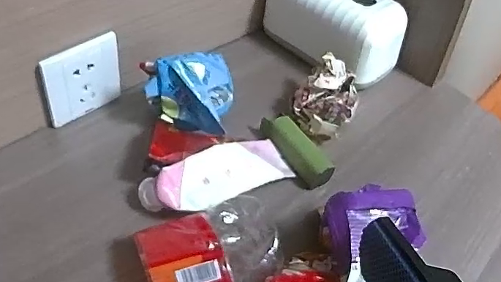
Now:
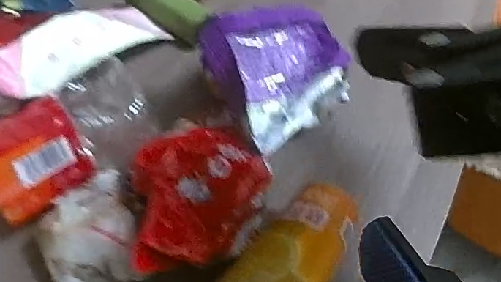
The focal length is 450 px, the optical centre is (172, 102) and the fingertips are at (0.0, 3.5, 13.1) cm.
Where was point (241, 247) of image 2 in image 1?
out of view
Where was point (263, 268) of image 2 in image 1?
out of view
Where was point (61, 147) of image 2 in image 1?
[212, 266]
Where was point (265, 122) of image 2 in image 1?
[357, 280]
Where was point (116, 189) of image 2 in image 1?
out of view
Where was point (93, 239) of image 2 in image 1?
out of view
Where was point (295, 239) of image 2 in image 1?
out of view
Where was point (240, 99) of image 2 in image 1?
[346, 261]
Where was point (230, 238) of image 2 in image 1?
out of view
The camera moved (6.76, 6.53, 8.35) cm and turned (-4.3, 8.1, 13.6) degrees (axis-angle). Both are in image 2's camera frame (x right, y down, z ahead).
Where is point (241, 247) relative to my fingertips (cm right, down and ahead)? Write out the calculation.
Same point in image 1: out of view, so can't triangulate
Depth by eye ≈ 20.4 cm
Right of the camera ≈ 3.3 cm
Down from the camera ≈ 6.9 cm
From the fingertips = (right, down, depth) - fingertips = (3.3, 6.9, 20.4) - (0.0, 3.5, 13.1) = (3.3, 3.4, 7.3) cm
Would the fingertips close on that exact spot? no
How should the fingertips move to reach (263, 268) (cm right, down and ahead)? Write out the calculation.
Same point in image 1: out of view, so can't triangulate
Depth by eye ≈ 17.4 cm
Right of the camera ≈ 3.8 cm
Down from the camera ≈ 6.8 cm
From the fingertips = (right, down, depth) - fingertips = (3.8, 6.8, 17.4) - (0.0, 3.5, 13.1) = (3.8, 3.3, 4.3) cm
Would the fingertips close on that exact spot? no
